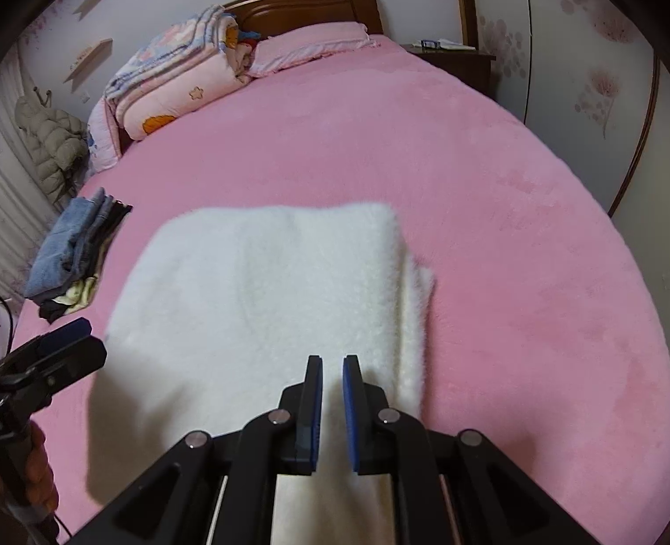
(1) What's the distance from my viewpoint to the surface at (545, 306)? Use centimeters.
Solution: 17.6 centimeters.
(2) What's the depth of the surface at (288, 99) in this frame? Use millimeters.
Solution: The depth is 620 millimeters.
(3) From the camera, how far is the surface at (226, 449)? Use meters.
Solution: Close to 0.057 meters.
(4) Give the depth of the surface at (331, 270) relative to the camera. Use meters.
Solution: I'd say 0.188 meters.
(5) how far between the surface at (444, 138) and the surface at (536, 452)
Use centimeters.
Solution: My estimate is 39.8 centimeters.
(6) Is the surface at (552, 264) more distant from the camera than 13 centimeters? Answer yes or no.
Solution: yes
